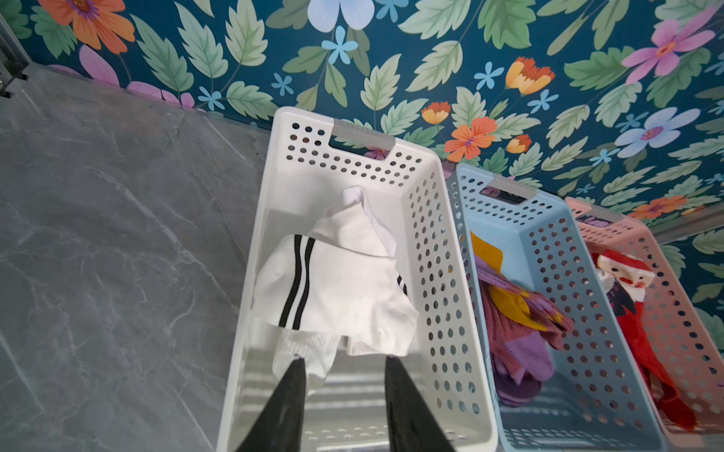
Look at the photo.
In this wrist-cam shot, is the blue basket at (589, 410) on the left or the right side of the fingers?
The blue basket at (589, 410) is positioned to the gripper's right.
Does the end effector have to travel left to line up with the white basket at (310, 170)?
yep
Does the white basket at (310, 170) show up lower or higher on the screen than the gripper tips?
The white basket at (310, 170) is higher in the image.
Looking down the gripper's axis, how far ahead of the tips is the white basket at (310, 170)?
Along the gripper's pointing direction, the white basket at (310, 170) lies ahead of the fingertips by 10.7 inches.
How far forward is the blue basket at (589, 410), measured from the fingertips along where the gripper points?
Looking down the gripper's axis, the fingertips are behind the blue basket at (589, 410) by 4.7 inches.
